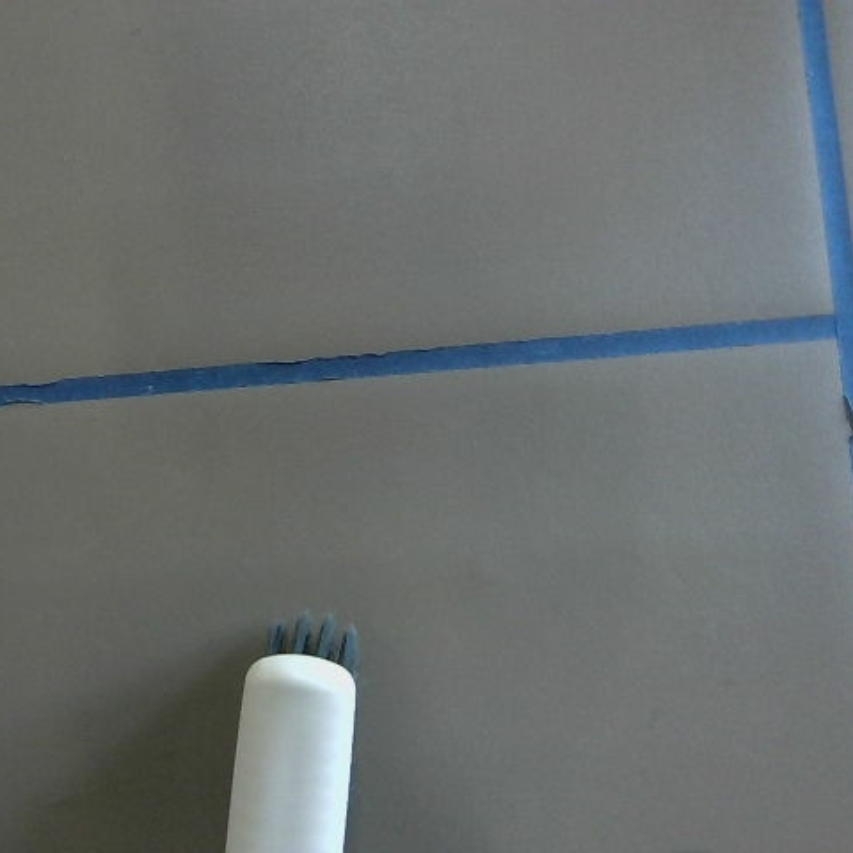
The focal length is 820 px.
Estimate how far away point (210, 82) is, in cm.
35.6
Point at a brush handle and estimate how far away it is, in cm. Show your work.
Location: (295, 718)
Edges: (236, 750), (349, 760)
Apparent size = √((349 - 236)² + (760 - 750)²) = 113 px
Physical size ≈ 4.1 cm
Depth = focal length × physical size / apparent size = 820 × 4.1 / 113 = 29.8 cm
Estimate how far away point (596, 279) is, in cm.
34.0
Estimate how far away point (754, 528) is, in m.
0.330
